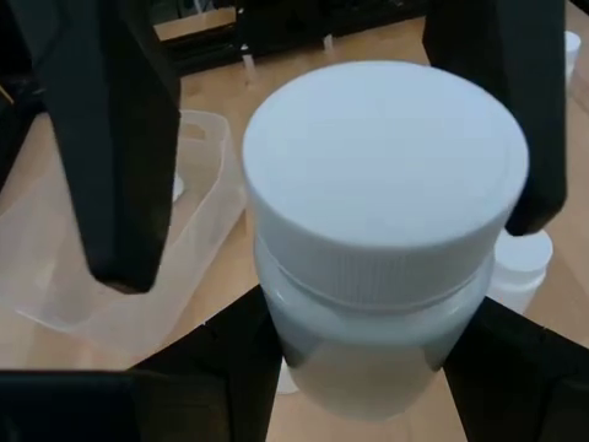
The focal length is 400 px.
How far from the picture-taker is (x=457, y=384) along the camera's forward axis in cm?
8.5

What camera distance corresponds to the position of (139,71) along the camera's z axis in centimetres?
7.1

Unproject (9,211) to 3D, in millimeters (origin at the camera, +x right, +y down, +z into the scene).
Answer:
(-220, -7, 313)

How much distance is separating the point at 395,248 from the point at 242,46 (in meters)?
0.529

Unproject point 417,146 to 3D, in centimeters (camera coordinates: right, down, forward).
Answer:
(1.7, -1.0, 5.3)

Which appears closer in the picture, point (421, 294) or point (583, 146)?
point (421, 294)

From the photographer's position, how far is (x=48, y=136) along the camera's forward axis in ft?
1.699

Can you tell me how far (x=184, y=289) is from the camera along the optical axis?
0.314 metres

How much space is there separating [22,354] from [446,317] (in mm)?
375

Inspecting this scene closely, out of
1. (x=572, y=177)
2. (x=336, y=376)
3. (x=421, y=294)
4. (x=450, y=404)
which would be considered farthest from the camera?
(x=572, y=177)

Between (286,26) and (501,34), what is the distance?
490mm

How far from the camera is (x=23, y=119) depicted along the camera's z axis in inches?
21.26

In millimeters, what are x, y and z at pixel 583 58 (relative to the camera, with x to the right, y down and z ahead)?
(306, -172, 405)

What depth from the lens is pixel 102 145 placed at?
63 mm

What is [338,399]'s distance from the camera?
8.7 centimetres

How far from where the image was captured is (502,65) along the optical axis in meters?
0.069

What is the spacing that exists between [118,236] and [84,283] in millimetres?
342

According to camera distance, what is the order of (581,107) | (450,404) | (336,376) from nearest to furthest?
(336,376) → (450,404) → (581,107)

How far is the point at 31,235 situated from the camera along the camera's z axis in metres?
0.329

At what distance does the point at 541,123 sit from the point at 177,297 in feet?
0.942

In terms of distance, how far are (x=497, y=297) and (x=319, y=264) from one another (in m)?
0.225

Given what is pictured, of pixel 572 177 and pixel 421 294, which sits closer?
pixel 421 294

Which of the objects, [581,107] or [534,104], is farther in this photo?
[581,107]
